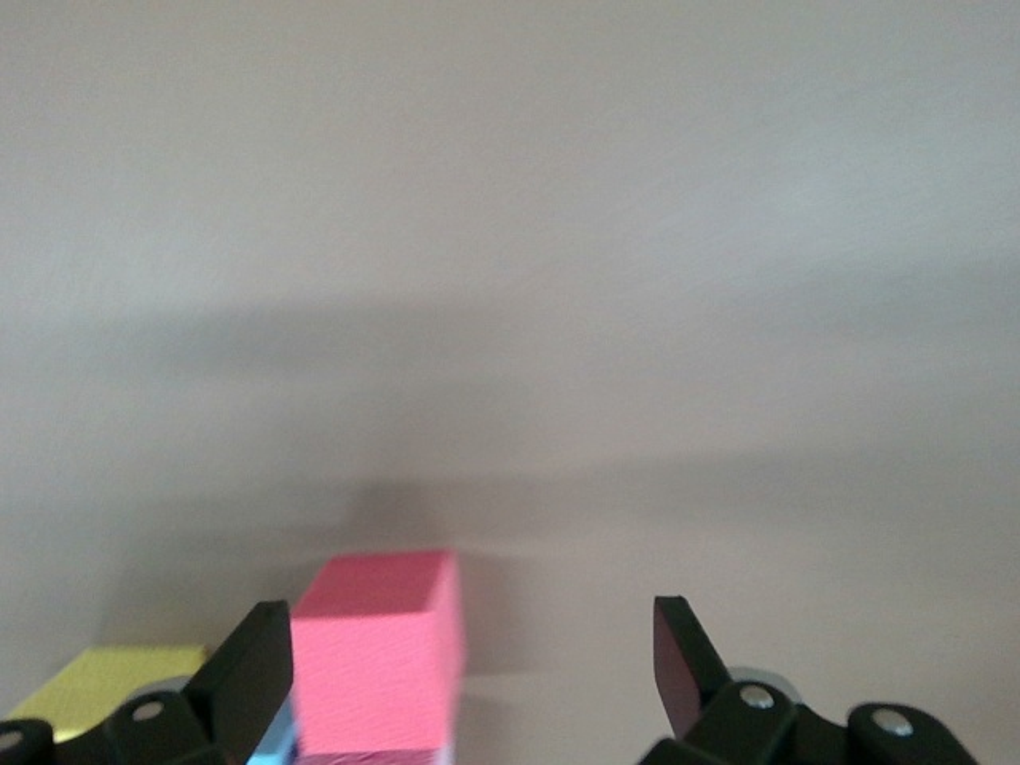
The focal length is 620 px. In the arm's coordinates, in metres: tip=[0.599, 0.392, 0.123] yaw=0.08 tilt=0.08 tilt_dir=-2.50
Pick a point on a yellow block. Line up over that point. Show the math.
Yellow block: pixel (101, 678)
Spot straight below the gripper: (506, 472)
Error right in the image ~ -0.190 m
Error up in the image ~ -0.095 m
Image right, in the arm's axes = (cos(yaw), sin(yaw)) = (cos(0.08), sin(0.08)) = (0.997, 0.080)
Image up, in the arm's axes = (-sin(yaw), cos(yaw)) = (-0.080, 0.997)
Move = error right * image right + error up * image up = -0.190 * (0.997, 0.080) + (-0.095) * (-0.080, 0.997) = (-0.182, -0.110) m
Goal = tip + move = (0.599, 0.392) + (-0.182, -0.110) = (0.417, 0.282) m
Distance to move = sqrt((-0.182)**2 + (-0.110)**2) = 0.213 m
Already lined up (within 0.02 m)? 0.213 >= 0.02, so no
